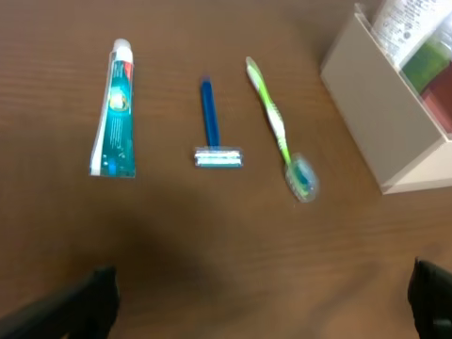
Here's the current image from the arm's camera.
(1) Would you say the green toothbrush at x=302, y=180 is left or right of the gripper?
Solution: right
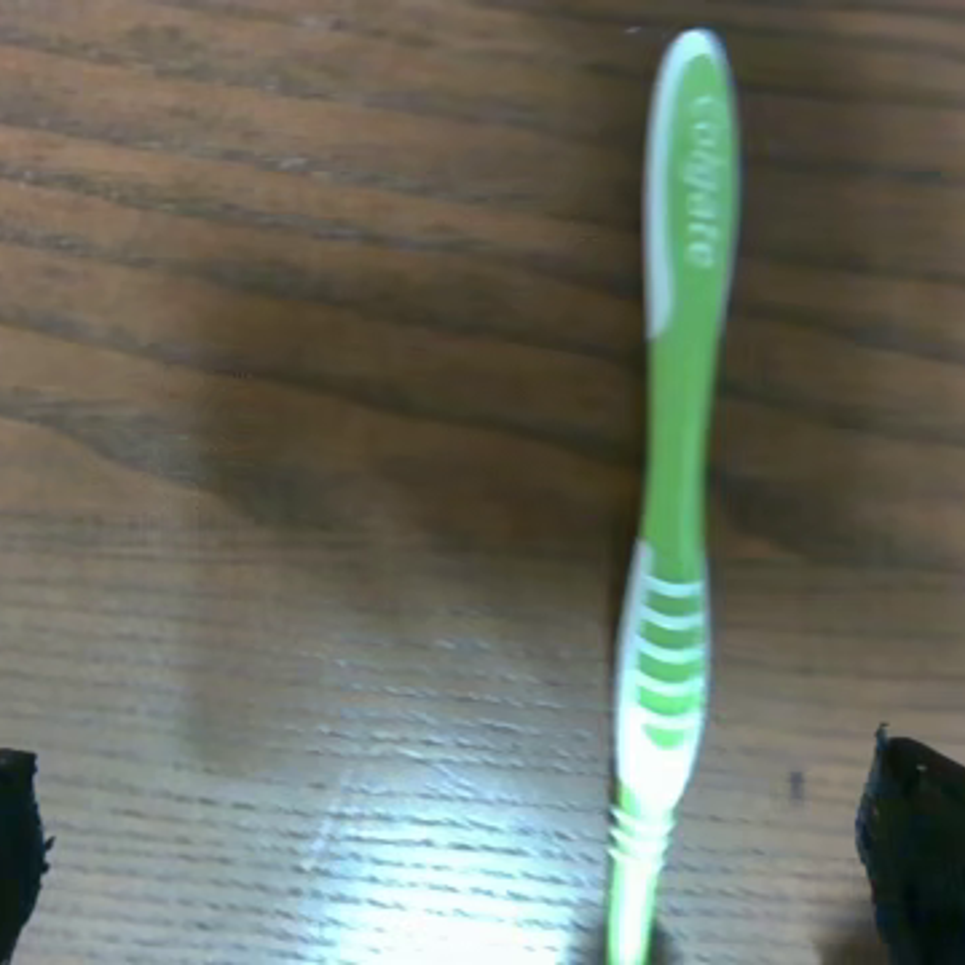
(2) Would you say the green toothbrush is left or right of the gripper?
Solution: right
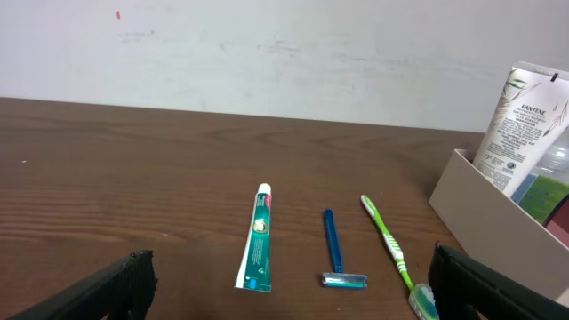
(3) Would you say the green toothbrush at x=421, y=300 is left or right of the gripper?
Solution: right
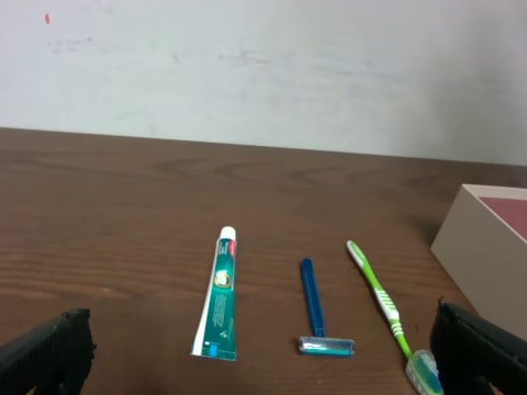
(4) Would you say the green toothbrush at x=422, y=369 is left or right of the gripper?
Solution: right
